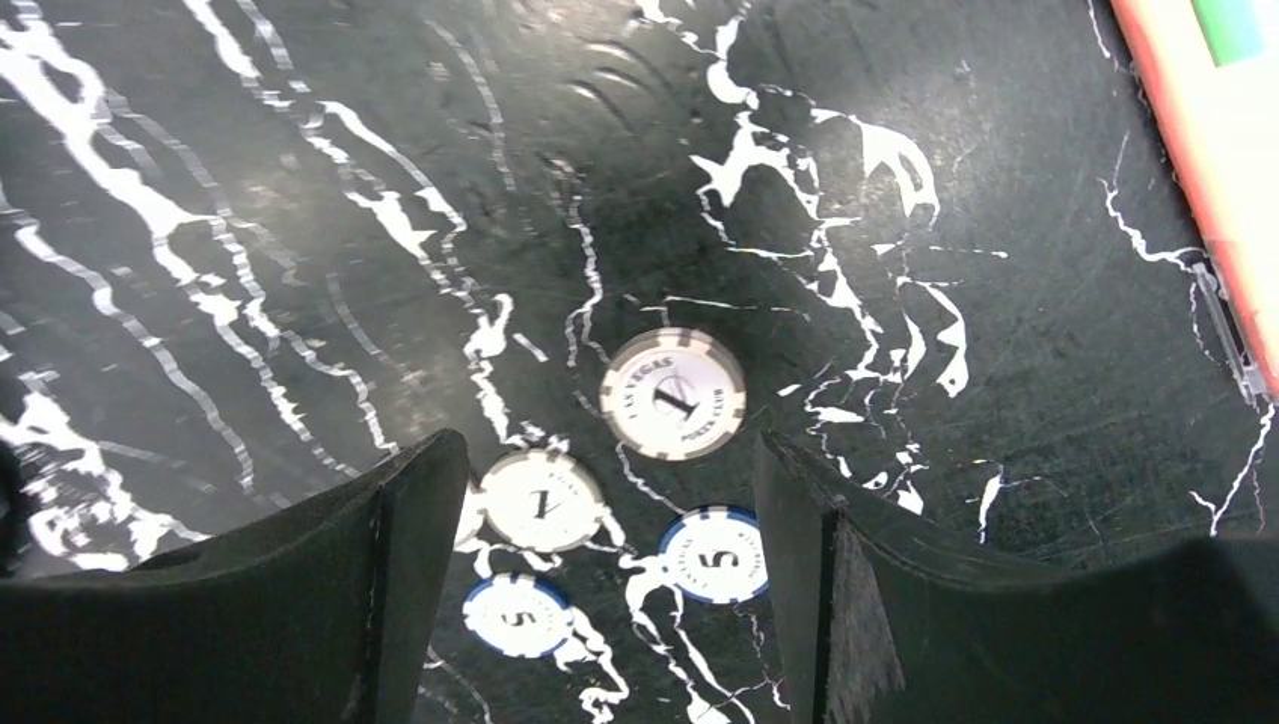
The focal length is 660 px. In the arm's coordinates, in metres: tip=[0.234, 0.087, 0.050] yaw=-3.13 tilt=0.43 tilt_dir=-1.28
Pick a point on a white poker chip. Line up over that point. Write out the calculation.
White poker chip: pixel (673, 391)
Where the gripper would land: (626, 374)
Error right in the picture ≈ 0.013 m
Error up in the picture ≈ -0.004 m
Picture right, in the arm's axes = (cos(yaw), sin(yaw)) = (cos(-3.13), sin(-3.13)) = (-1.000, -0.012)
Picture up, in the arm's axes = (-sin(yaw), cos(yaw)) = (0.012, -1.000)
Move = error right × picture right + error up × picture up = 0.013 × (-1.000, -0.012) + (-0.004) × (0.012, -1.000) = (-0.013, 0.004) m
New position = tip + move = (0.234, 0.087) + (-0.013, 0.004) = (0.221, 0.091) m
Length of the move = √((-0.013)² + 0.004²) = 0.014 m
Already lined up (within 0.02 m)? 0.014 < 0.02, so yes
